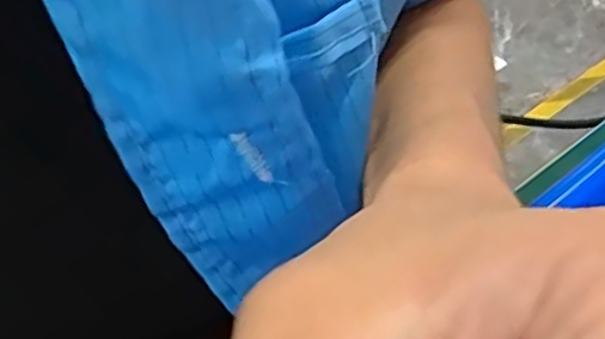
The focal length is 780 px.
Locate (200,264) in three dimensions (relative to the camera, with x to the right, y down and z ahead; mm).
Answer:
(-28, 27, 229)

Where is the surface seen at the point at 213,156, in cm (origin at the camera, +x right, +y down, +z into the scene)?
(-1.9, -0.3, 18.7)

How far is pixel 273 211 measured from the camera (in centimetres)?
21.6

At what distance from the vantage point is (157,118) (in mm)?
172

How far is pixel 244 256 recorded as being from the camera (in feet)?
0.758

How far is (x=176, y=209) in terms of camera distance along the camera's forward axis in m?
0.207

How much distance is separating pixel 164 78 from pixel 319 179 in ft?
0.202

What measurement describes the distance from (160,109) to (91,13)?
24 millimetres

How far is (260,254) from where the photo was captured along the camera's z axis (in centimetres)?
23.3

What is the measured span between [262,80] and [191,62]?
0.043 feet

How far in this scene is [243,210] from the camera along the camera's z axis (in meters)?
0.214

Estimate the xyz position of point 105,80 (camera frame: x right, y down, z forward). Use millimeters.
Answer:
(-38, -18, 168)

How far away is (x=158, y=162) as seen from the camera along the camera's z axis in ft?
0.626

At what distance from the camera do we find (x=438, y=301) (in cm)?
10.6

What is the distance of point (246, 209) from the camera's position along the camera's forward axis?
21.4 centimetres

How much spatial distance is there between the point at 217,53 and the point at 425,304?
2.70 inches

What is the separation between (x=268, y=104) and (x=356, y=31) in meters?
0.061
